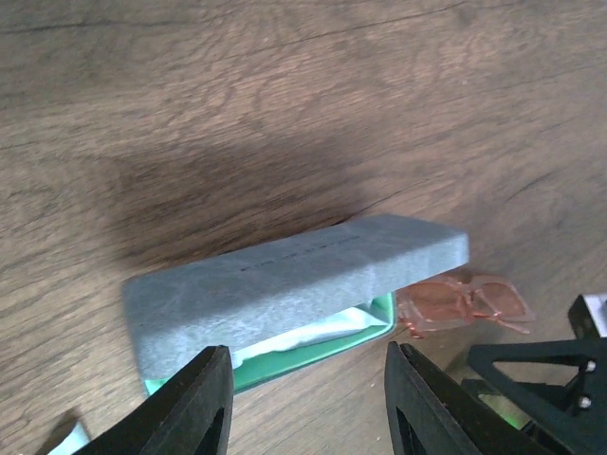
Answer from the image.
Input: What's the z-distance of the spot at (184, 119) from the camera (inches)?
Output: 7.6 in
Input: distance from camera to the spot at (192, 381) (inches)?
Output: 2.8 in
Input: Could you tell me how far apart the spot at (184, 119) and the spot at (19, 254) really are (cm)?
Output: 9.9 cm
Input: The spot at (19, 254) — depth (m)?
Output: 0.167 m
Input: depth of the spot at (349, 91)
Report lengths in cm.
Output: 23.6 cm
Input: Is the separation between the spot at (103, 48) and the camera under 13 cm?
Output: nope
